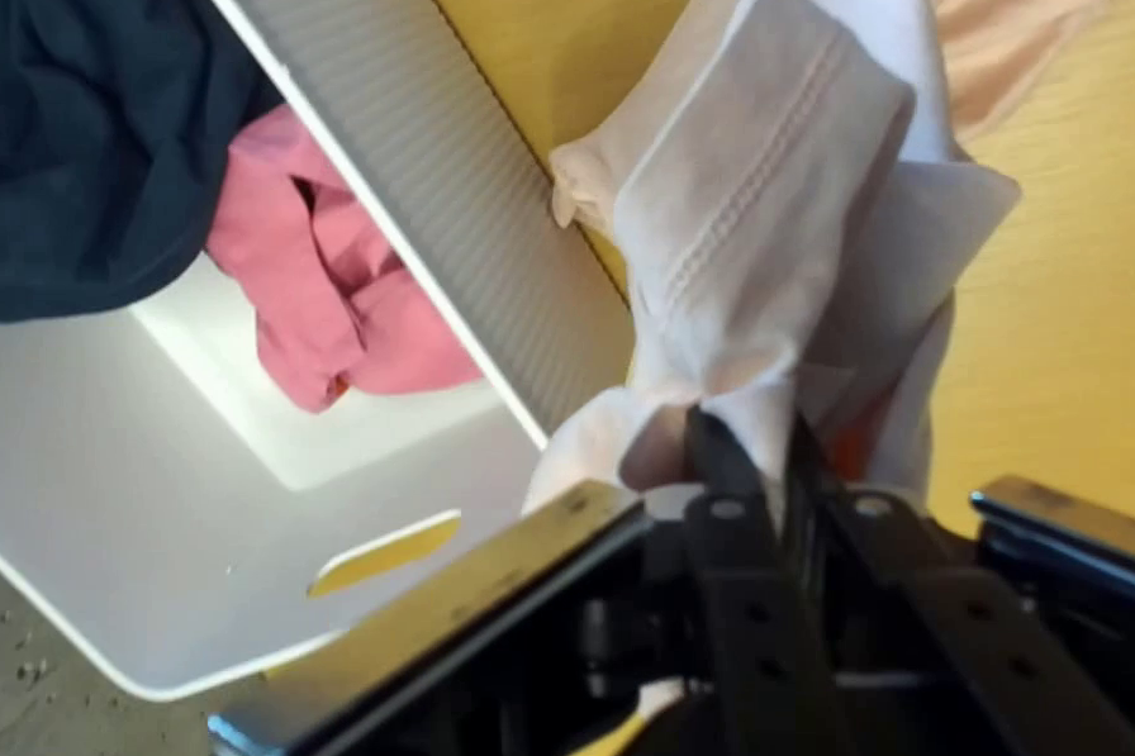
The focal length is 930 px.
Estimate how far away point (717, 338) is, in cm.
15.6
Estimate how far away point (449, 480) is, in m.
0.481
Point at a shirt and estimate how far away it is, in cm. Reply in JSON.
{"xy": [759, 200], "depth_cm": 15.5}
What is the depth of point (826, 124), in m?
0.154
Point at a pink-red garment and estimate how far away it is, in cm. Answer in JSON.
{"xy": [338, 276], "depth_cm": 43.3}
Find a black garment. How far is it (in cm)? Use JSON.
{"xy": [47, 112], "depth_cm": 40.6}
